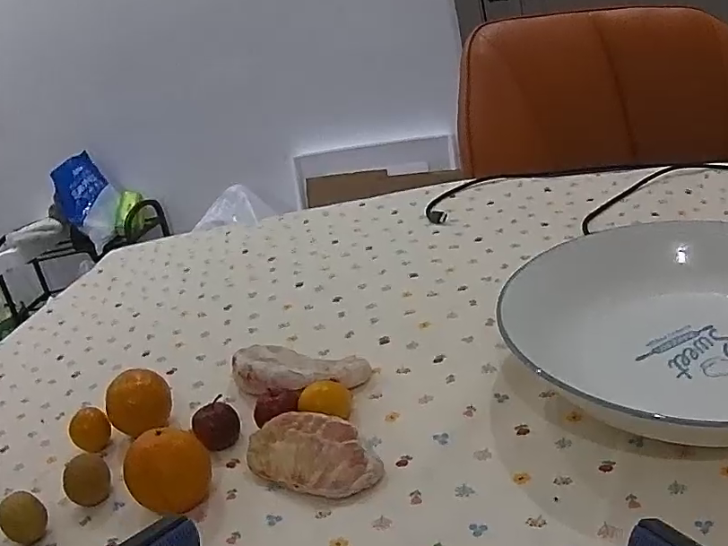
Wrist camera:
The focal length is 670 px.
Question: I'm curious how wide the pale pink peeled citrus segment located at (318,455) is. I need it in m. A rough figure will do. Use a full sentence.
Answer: Edge to edge, the pale pink peeled citrus segment located at (318,455) spans 0.04 m.

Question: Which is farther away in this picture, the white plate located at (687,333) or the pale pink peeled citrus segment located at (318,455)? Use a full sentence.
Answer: Between the white plate located at (687,333) and the pale pink peeled citrus segment located at (318,455), the one lying at greater depth is the white plate.

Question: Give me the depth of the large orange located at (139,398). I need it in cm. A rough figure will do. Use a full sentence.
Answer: From where the picture was taken, the large orange located at (139,398) is about 35 cm away.

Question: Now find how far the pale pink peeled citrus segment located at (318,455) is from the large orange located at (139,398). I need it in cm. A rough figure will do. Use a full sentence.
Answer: The straight-line distance between the large orange located at (139,398) and the pale pink peeled citrus segment located at (318,455) is 12 cm.

